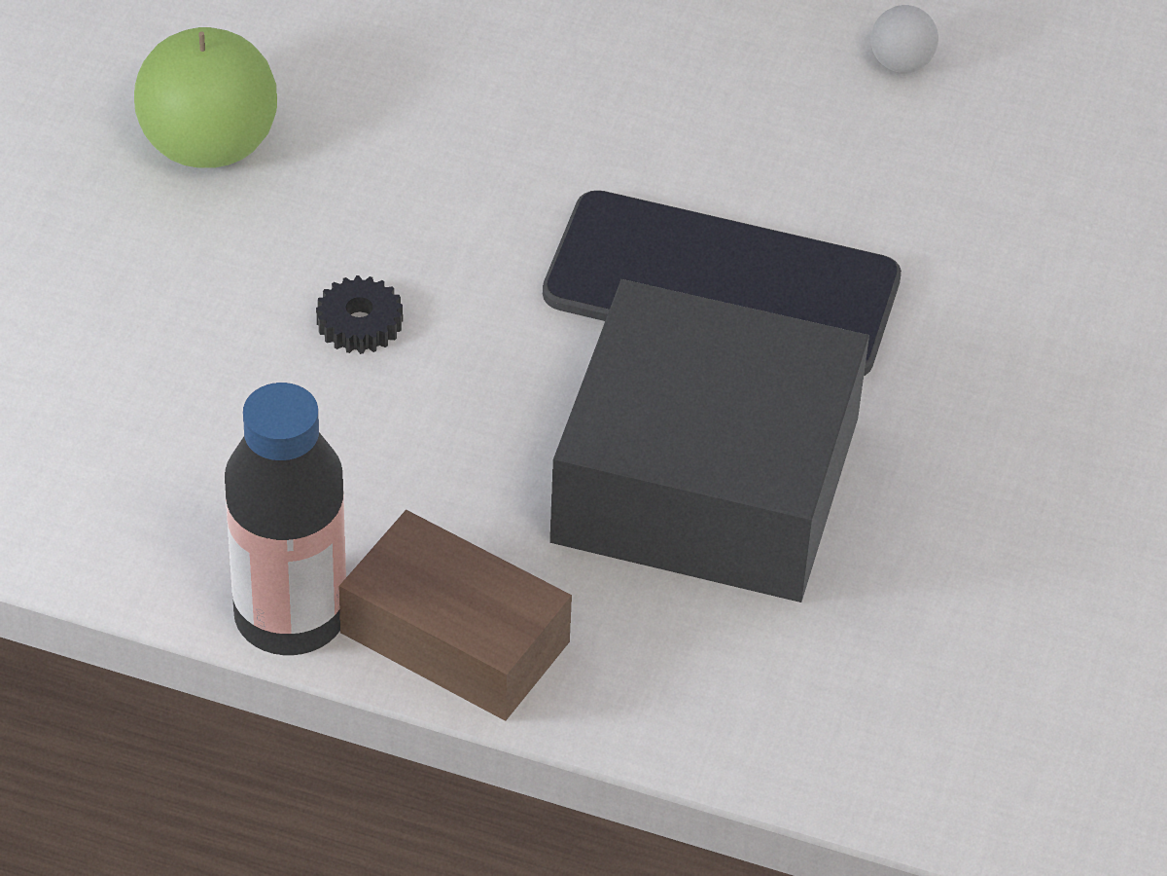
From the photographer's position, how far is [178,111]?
1.660 meters

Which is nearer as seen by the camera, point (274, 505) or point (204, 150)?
point (274, 505)

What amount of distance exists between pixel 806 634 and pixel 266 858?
103.5cm

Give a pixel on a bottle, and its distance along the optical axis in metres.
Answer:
[285,524], 1.452 metres

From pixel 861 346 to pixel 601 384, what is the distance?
116 mm

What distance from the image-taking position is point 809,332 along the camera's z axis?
61.79 inches

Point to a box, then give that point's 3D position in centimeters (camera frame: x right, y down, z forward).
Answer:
[708,440], at (5.3, 0.1, 152.7)

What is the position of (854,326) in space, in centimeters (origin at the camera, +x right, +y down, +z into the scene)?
(12.3, -5.1, 163.9)

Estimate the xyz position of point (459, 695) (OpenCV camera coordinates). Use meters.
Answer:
(-0.052, 0.107, 1.506)

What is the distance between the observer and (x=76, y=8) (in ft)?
5.816

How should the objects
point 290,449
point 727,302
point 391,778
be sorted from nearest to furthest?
point 290,449 → point 727,302 → point 391,778

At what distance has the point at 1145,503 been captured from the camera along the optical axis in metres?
1.587

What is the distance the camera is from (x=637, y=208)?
168.4 cm

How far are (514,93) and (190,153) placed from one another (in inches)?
6.64

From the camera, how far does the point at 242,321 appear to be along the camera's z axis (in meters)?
1.640

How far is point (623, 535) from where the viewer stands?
1.543 meters

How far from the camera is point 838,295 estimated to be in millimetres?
1652

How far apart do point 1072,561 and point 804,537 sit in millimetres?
131

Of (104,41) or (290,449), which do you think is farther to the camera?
(104,41)
